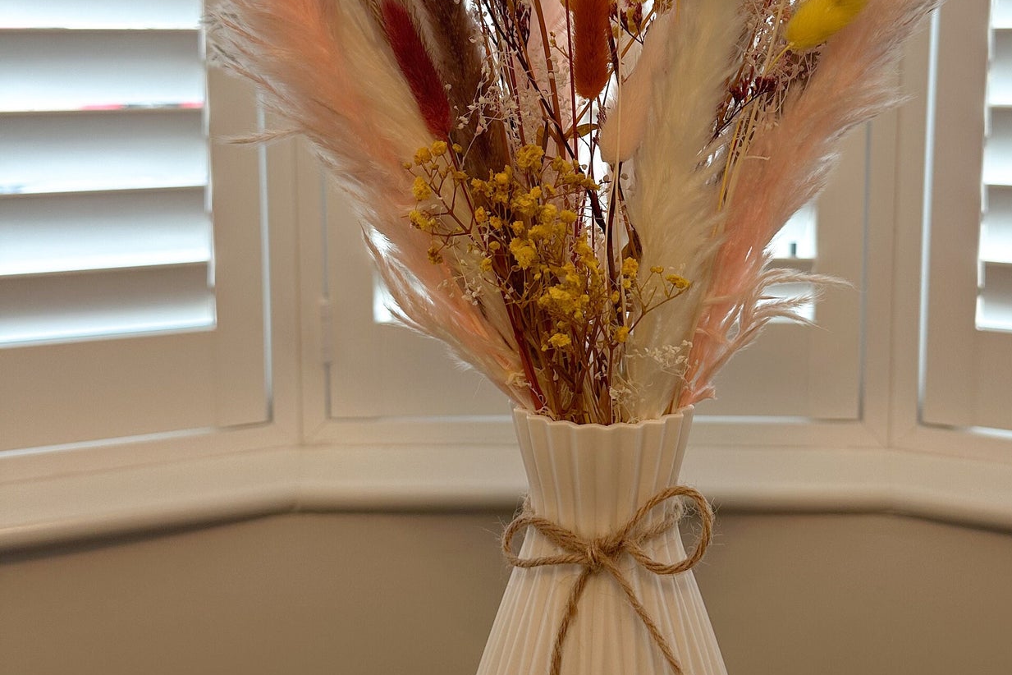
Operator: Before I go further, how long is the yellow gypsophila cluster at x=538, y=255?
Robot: About 10.1 cm
